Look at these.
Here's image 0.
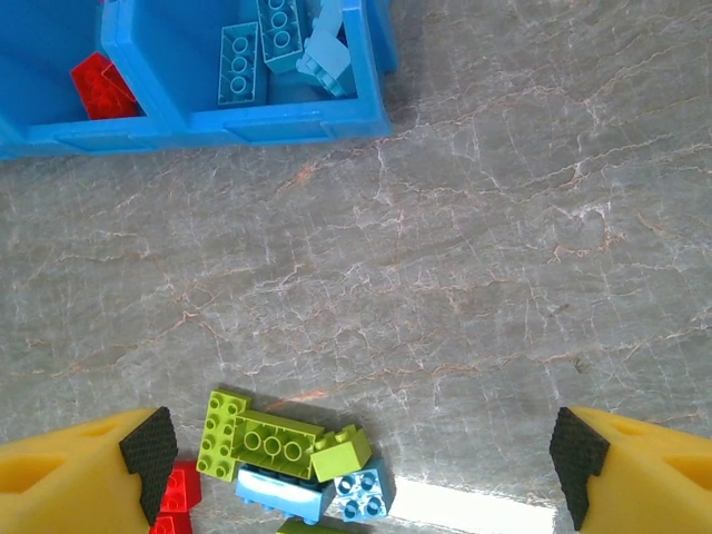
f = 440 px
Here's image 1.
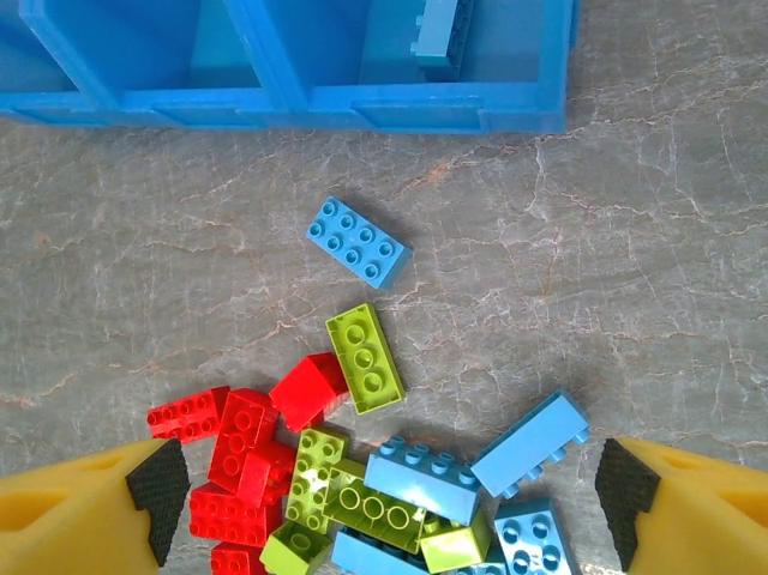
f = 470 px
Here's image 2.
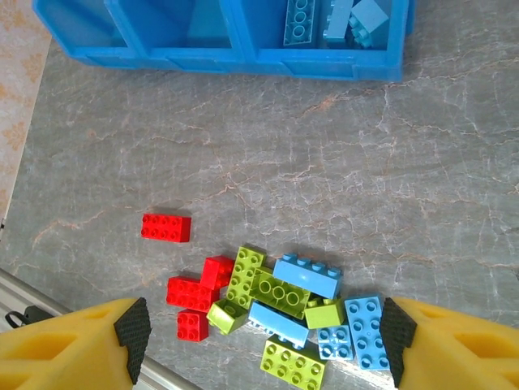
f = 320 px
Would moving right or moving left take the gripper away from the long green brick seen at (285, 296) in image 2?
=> left
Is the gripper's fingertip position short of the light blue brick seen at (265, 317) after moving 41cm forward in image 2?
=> no
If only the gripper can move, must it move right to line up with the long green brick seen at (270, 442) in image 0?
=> no
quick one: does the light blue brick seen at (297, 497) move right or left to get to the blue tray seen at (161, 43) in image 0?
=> left
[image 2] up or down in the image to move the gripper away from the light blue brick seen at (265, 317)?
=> up
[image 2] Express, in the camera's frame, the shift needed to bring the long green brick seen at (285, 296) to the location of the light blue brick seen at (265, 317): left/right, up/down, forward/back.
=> left 2.1cm; down 1.7cm; back 1.3cm
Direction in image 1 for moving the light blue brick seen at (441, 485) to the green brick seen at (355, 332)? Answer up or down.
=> up
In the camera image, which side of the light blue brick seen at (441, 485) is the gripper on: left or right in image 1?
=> left
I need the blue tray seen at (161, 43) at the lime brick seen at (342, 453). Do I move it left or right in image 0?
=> right
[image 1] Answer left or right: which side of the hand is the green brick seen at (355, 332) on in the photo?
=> left
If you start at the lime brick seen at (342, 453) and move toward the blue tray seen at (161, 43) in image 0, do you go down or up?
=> up
